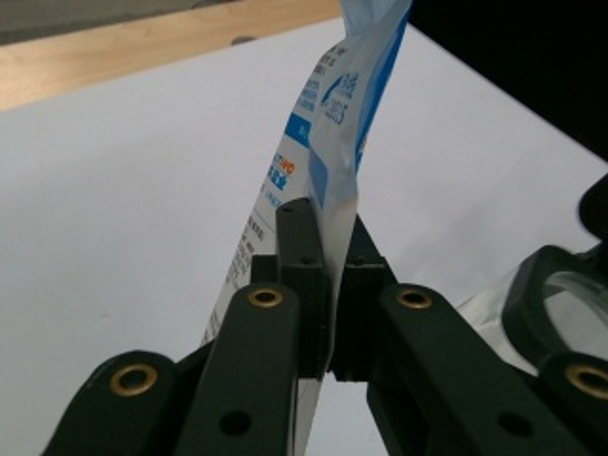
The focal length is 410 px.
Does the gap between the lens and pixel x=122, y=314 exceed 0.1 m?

Yes.

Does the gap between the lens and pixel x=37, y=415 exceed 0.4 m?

No.

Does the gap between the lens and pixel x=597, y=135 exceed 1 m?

No.

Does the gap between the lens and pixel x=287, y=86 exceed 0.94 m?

No.

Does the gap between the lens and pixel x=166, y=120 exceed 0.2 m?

Yes.

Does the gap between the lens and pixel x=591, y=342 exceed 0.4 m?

No.

